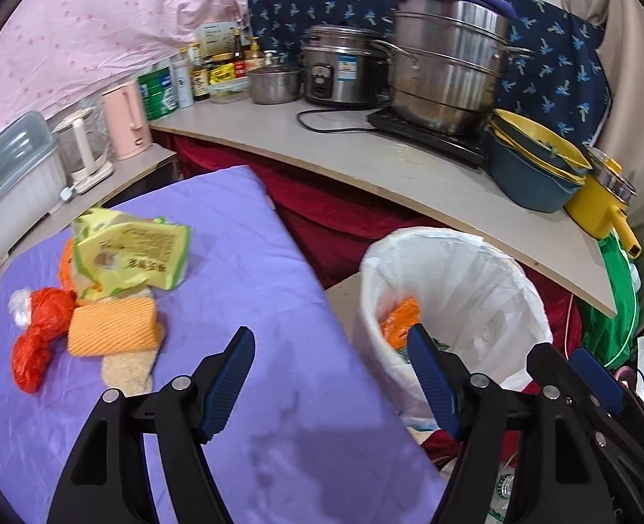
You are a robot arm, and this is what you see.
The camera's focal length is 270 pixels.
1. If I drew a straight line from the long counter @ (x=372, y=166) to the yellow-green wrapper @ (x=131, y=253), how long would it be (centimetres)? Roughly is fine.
Taking depth into account, the long counter @ (x=372, y=166) and the yellow-green wrapper @ (x=131, y=253) are 40 centimeters apart.
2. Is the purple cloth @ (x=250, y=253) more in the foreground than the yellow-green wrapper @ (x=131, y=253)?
No.
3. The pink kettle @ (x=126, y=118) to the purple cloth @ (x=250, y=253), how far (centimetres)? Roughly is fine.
The distance from the pink kettle @ (x=126, y=118) to the purple cloth @ (x=250, y=253) is 68 centimeters.
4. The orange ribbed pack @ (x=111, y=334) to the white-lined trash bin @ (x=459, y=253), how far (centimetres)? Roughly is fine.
From the orange ribbed pack @ (x=111, y=334) to the white-lined trash bin @ (x=459, y=253) it is 47 centimeters.
